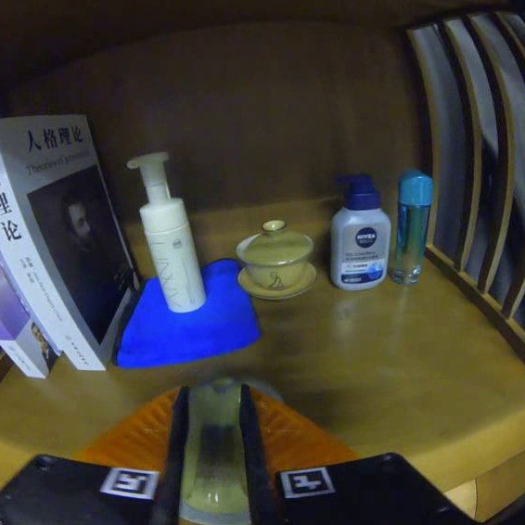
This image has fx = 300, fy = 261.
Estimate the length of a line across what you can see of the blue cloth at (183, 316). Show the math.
True span ≈ 12.8 cm
Edge pixels: (123, 333), (249, 299)
Span in pixels = sqrt((249 - 123)^2 + (333 - 299)^2) = 131 px
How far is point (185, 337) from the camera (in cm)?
26.4
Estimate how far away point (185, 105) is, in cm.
28.9
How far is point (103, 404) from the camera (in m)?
0.225
